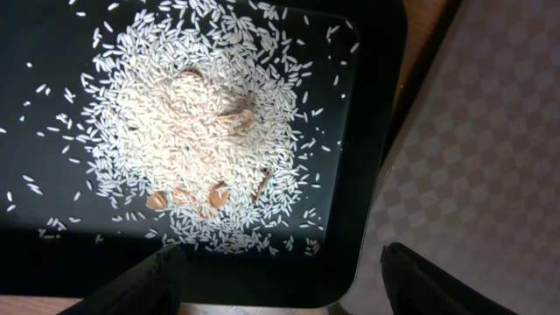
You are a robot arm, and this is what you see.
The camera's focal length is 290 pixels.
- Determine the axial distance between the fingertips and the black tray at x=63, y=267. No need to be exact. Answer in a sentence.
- Moving straight along its axis, the tool tip reaches the level of the black tray at x=63, y=267 after 6 cm.
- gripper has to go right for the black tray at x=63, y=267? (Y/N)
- N.
